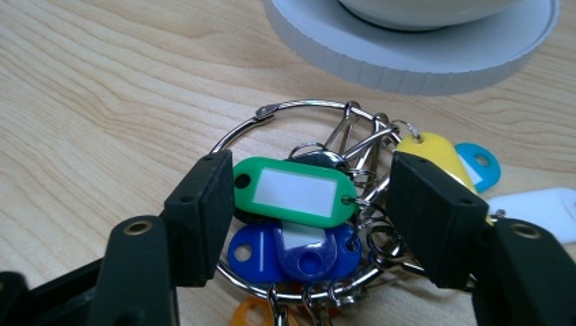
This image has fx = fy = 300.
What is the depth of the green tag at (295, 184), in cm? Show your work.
Real size ≈ 2.2 cm
Edges: (289, 220), (299, 163)
Apparent size = √((299 − 289)² + (220 − 163)²) = 58 px
Distance from the camera = focal length × real size / apparent size = 300 × 2.2 / 58 = 11.4 cm
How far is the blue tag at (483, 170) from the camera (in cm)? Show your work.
Real size ≈ 2.0 cm
Edges: (470, 143), (491, 185)
Apparent size = √((491 − 470)² + (185 − 143)²) = 47 px
Distance from the camera = focal length × real size / apparent size = 300 × 2.0 / 47 = 12.8 cm
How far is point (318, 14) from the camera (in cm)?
15.8
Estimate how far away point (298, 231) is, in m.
0.10
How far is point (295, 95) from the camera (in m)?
0.15
